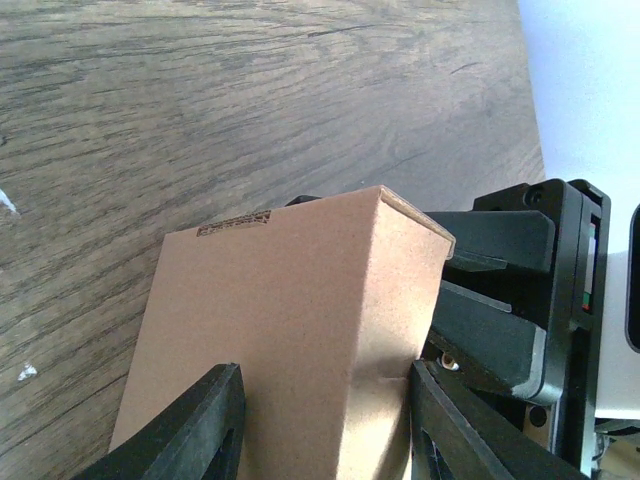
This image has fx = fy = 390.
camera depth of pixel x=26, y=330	0.143 m
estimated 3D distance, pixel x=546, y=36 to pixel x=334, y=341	0.645 m
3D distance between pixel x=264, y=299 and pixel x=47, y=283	0.101 m
